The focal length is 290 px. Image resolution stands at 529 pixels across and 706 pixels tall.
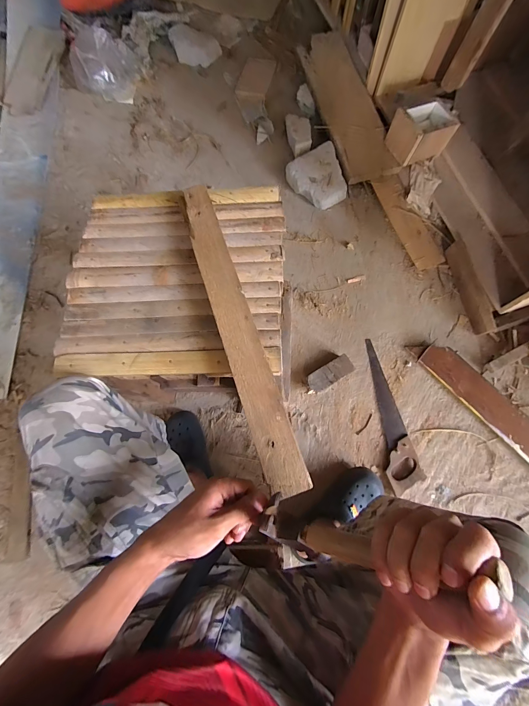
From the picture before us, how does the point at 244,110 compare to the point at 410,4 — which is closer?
the point at 410,4

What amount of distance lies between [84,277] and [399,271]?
0.878m

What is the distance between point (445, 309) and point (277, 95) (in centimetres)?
107.8

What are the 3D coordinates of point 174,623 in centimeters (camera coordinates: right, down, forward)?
(-11.0, 33.2, 35.5)

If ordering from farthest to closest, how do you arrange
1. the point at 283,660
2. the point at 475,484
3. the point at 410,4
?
the point at 410,4
the point at 475,484
the point at 283,660

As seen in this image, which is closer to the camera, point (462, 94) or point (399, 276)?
point (399, 276)

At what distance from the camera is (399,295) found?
918 mm

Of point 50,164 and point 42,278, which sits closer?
point 42,278

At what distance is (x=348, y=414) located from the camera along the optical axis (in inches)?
32.44

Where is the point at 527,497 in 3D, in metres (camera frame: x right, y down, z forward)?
(0.679, 0.374, 0.748)

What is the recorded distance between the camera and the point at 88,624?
29.1 cm

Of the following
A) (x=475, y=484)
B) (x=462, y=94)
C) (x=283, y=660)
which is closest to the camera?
(x=283, y=660)

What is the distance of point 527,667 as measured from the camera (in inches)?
11.46

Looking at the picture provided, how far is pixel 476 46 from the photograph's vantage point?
0.895 m

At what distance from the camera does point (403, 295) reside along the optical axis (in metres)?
0.917

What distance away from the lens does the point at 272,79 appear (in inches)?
47.19

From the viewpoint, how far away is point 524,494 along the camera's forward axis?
0.748 metres

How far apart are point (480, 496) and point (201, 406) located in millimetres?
777

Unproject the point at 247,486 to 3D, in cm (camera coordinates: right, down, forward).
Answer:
(-2.0, 15.9, 34.5)

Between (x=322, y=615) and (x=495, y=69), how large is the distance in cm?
172.8

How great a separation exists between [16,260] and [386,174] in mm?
1334

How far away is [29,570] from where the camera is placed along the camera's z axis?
0.725 metres

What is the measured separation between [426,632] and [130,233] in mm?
685
